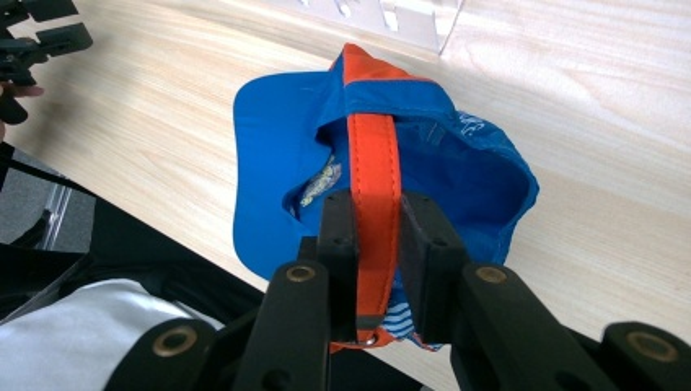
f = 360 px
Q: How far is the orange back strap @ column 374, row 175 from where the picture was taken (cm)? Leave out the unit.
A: 11.5
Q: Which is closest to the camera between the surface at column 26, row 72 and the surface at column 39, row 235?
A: surface at column 26, row 72
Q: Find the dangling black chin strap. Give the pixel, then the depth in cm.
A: Not in frame
